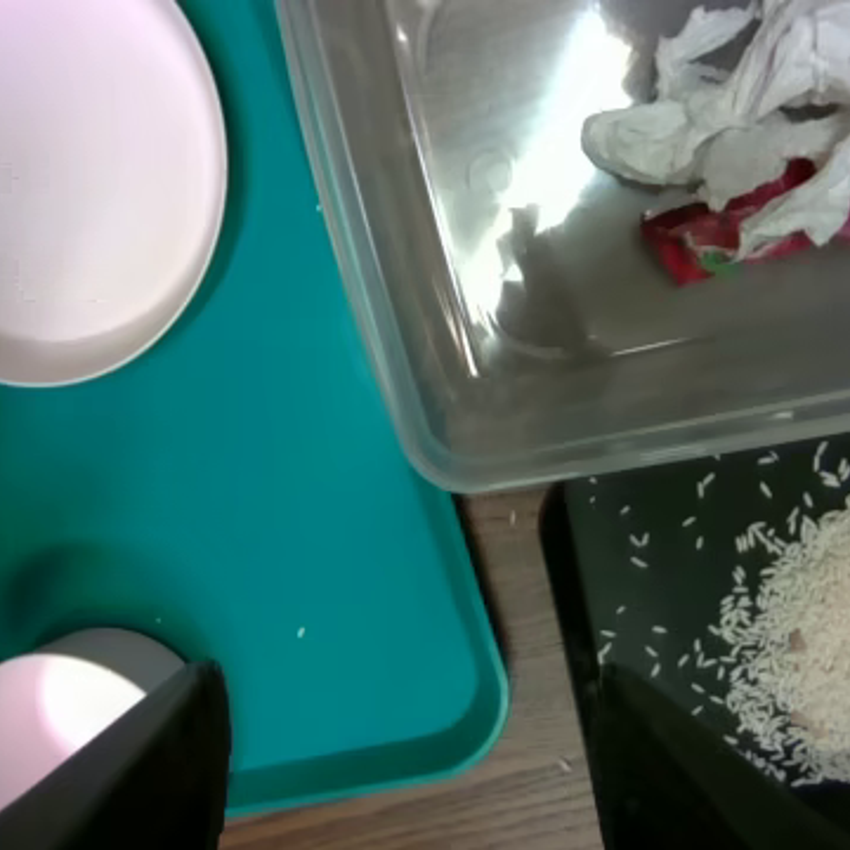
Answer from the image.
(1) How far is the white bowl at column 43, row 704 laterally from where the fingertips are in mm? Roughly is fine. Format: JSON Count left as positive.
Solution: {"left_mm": 178}
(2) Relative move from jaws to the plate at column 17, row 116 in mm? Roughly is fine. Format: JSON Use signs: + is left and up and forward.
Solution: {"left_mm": 163, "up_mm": 55, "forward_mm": 267}
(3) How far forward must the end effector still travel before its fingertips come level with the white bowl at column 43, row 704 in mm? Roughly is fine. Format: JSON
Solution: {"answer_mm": 207}
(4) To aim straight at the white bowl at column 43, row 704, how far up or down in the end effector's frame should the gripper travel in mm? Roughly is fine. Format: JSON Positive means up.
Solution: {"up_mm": -208}
